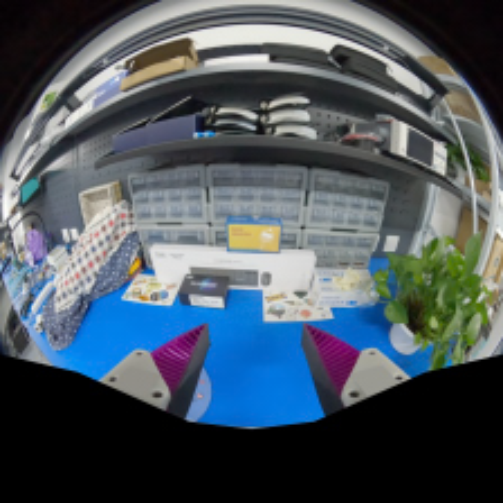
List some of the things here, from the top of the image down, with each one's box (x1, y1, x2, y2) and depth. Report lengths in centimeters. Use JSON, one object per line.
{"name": "dark blue box", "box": [112, 115, 204, 153], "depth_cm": 38.6}
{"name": "clear plastic drawer organizer", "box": [128, 164, 209, 222], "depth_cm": 55.7}
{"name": "clear plastic drawer organizer", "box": [207, 164, 308, 227], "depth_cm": 54.2}
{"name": "clear plastic drawer organizer", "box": [305, 168, 388, 231], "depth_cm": 53.7}
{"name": "yellow blue box", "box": [227, 216, 283, 254], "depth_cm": 53.6}
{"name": "clear plastic drawer organizer", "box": [301, 229, 379, 269], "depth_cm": 62.4}
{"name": "white electronic device", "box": [150, 245, 317, 292], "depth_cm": 58.8}
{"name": "small black box", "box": [180, 274, 229, 308], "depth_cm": 55.3}
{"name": "sticker sheet", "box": [121, 274, 180, 305], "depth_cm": 61.1}
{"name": "sticker sheet", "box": [263, 290, 332, 321], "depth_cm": 57.1}

